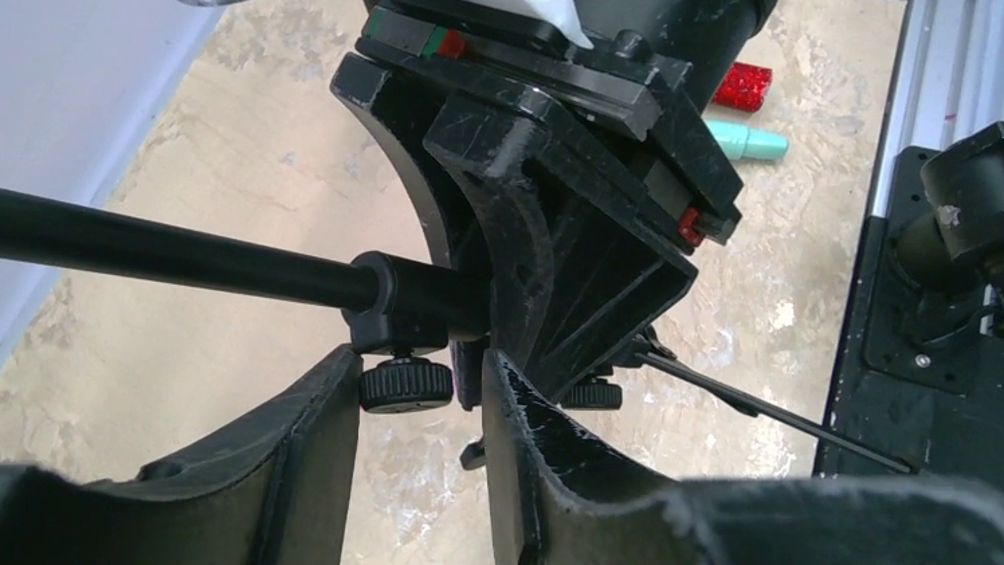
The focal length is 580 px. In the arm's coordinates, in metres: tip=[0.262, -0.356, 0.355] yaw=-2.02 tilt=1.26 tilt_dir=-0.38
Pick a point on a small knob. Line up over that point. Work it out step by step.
Small knob: pixel (406, 384)
Going straight down, the gripper lands at: (422, 358)
Offset right in the picture ~ 0.001 m
Offset up in the picture ~ -0.011 m
Picture right, in the arm's axes = (cos(yaw), sin(yaw)) = (cos(-2.02), sin(-2.02)) = (-0.434, -0.901)
Picture up, in the arm's axes = (-sin(yaw), cos(yaw)) = (0.901, -0.434)
Move = offset right * picture right + offset up * picture up = 0.001 * (-0.434, -0.901) + (-0.011) * (0.901, -0.434) = (-0.010, 0.004) m
New position = tip + move = (0.262, -0.356) + (-0.010, 0.004) = (0.252, -0.352) m
Distance to move = sqrt((-0.010)**2 + 0.004**2) = 0.011 m
Lined up already (within 0.02 m)? 0.011 < 0.02, so yes
